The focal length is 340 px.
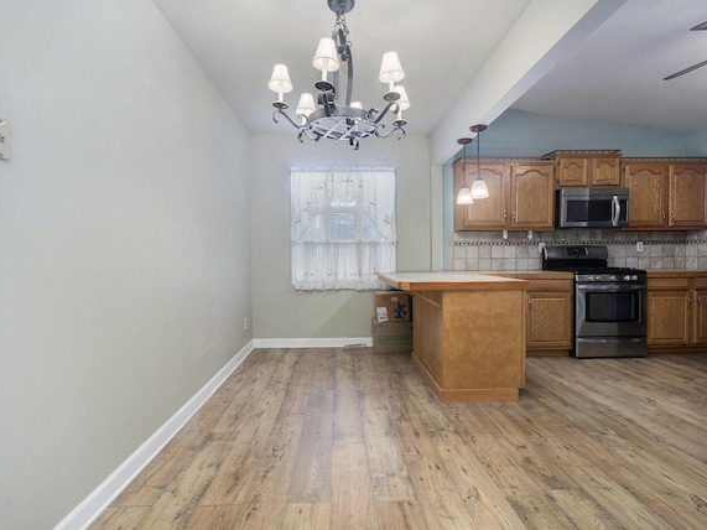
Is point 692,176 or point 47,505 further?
point 692,176

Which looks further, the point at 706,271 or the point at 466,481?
the point at 706,271

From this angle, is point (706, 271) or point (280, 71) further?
point (706, 271)

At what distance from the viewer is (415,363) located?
334cm

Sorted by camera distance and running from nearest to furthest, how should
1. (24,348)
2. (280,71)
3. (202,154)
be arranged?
(24,348) → (280,71) → (202,154)

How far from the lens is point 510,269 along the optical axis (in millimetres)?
4197

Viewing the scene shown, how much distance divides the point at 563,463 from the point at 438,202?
2952 mm

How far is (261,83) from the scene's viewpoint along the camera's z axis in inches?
114

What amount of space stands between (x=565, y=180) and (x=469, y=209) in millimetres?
1075

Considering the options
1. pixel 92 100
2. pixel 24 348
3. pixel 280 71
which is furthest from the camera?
pixel 280 71

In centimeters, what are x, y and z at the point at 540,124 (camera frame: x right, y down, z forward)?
(227, -171, 418)

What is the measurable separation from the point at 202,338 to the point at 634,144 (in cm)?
526

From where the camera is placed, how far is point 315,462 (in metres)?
1.78

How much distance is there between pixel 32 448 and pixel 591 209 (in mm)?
4702

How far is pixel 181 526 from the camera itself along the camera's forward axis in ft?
4.45

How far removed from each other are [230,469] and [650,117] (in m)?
5.26

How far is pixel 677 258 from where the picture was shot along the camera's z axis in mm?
4160

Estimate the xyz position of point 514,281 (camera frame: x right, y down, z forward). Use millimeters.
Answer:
(1129, 116, 2413)

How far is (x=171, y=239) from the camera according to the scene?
7.00 feet

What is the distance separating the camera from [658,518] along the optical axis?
1.41 m

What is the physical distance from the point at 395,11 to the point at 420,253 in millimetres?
2604

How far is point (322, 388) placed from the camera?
2799 mm

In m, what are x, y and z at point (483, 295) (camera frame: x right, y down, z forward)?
(0.94, 0.22, 2.48)
